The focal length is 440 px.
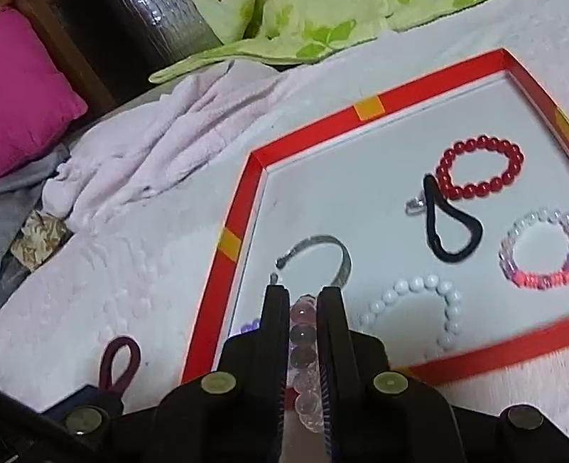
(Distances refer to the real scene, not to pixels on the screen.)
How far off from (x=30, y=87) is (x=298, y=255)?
2.471 ft

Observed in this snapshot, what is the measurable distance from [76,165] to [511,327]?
0.737 metres

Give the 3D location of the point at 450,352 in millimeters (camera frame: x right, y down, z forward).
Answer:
(84, 64, 207)

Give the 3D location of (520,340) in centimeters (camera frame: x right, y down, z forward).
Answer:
(10.2, 5.0, 16.8)

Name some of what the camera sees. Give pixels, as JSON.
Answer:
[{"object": "pale pink bead bracelet", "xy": [305, 365]}]

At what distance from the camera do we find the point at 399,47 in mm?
515

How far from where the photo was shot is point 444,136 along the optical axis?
325 mm

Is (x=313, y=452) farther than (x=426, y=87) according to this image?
No

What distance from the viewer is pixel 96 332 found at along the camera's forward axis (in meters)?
0.403

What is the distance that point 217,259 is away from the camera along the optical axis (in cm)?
32.9

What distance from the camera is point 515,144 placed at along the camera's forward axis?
276mm

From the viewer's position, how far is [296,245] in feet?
1.067

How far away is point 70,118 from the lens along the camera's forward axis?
78.9 centimetres

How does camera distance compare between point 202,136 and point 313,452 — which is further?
point 202,136

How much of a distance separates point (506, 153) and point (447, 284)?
0.115 metres

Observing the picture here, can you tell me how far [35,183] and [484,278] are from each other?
825 mm

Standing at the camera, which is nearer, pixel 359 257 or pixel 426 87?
pixel 359 257

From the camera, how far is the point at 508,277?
0.214 m
